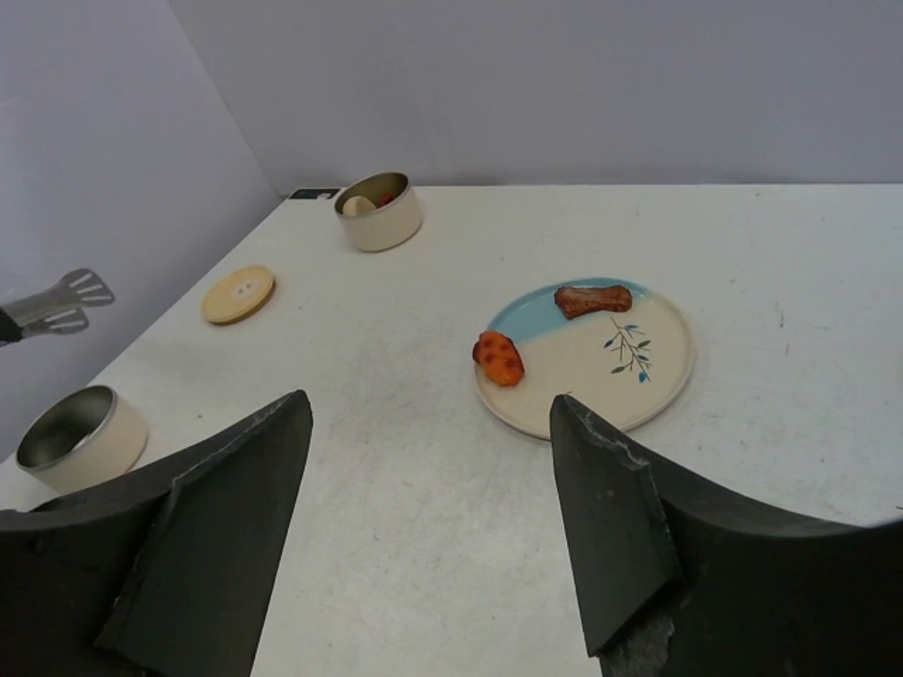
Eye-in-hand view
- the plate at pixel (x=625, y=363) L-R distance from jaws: 16.5cm right
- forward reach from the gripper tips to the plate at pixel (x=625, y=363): 22.9cm
